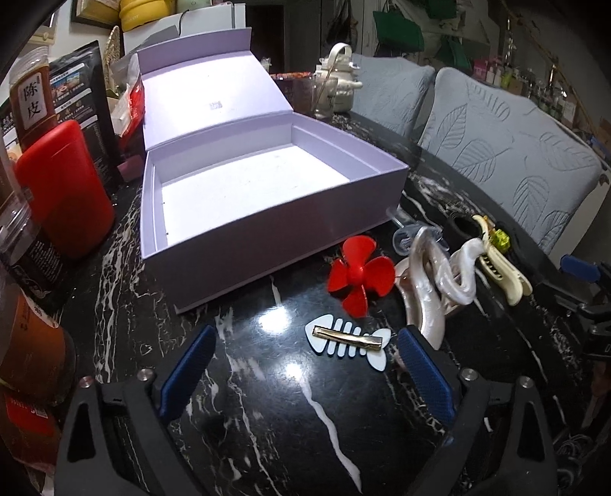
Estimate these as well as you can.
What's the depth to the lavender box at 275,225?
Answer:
15.1 cm
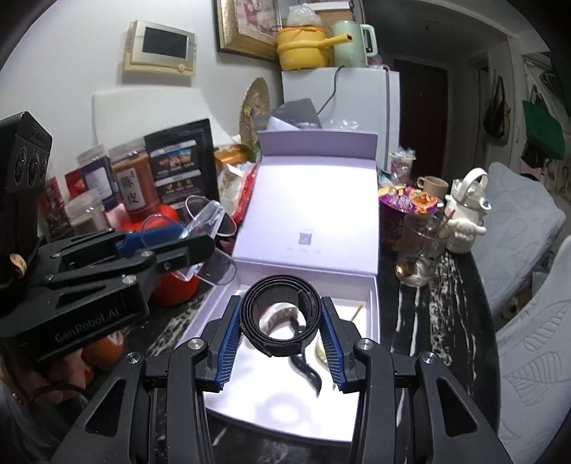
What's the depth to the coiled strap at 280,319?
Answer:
29.7 cm
